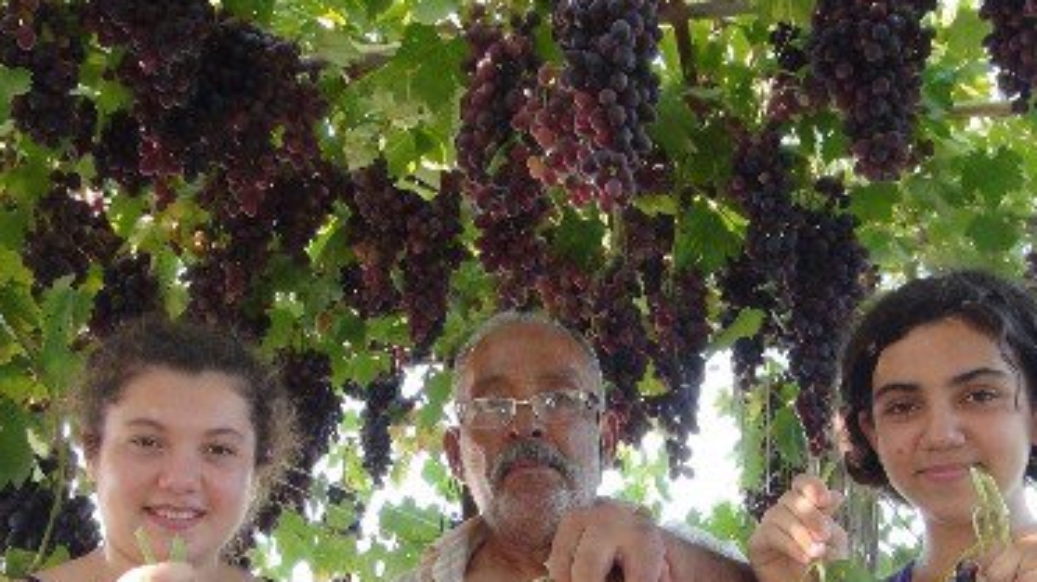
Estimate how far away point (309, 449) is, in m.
3.453
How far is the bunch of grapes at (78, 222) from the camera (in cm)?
282.8
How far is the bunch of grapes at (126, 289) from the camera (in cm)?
294.1
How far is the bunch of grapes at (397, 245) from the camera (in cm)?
293.6
